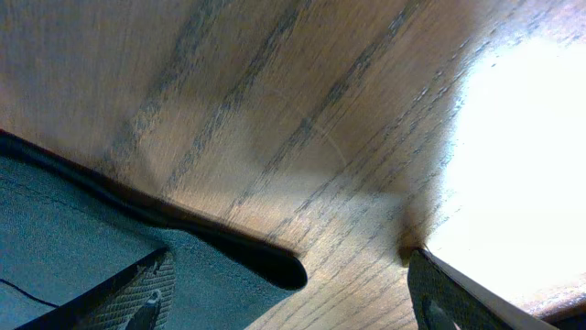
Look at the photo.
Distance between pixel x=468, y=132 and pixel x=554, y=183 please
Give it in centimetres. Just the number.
2.8
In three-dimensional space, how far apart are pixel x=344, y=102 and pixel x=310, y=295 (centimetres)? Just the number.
8.3
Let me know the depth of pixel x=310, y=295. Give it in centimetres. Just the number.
11.5
